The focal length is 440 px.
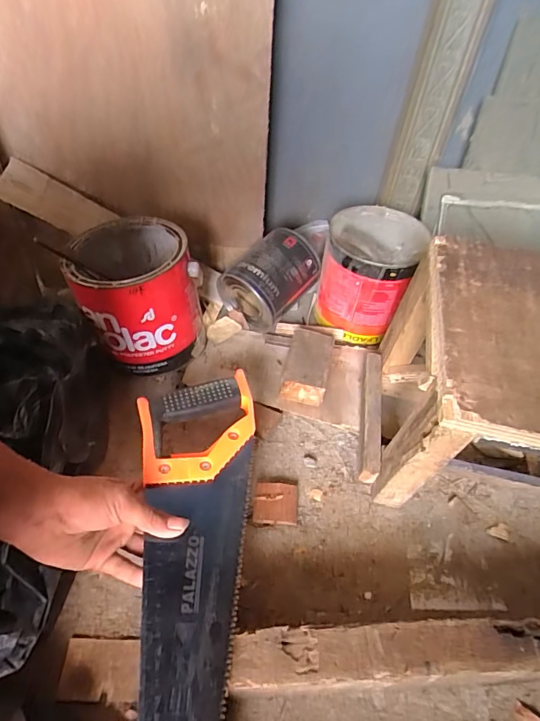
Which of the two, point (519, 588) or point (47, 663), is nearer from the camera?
point (47, 663)

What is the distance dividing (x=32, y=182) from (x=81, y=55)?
0.573ft

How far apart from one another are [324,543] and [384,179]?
1.990ft

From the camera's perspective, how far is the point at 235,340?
0.672m

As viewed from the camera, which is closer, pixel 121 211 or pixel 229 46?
pixel 229 46

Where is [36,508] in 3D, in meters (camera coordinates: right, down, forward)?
(-0.180, 0.114, 0.338)

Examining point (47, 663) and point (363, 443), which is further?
point (363, 443)

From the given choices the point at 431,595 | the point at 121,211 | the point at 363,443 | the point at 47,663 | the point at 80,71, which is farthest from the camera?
the point at 121,211

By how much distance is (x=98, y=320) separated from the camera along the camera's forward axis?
53.2cm

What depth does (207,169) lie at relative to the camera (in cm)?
63.5

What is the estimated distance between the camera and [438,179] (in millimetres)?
675

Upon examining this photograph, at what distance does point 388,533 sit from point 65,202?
61.3 cm

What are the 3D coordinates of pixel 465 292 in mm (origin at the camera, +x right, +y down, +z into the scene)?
(184, -64, 412)

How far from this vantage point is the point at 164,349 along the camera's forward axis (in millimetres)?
573

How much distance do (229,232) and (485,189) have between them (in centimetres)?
41.3

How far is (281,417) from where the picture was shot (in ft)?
1.894

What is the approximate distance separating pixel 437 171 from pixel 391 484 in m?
0.489

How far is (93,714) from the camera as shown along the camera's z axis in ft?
1.167

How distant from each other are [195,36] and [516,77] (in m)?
0.458

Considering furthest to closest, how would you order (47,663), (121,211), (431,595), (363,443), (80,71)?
(121,211), (80,71), (363,443), (431,595), (47,663)

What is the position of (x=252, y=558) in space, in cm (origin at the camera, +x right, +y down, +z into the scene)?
(-1.9, 20.6, 45.6)

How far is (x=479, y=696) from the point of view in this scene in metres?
0.389

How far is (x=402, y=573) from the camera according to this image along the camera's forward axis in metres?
0.458
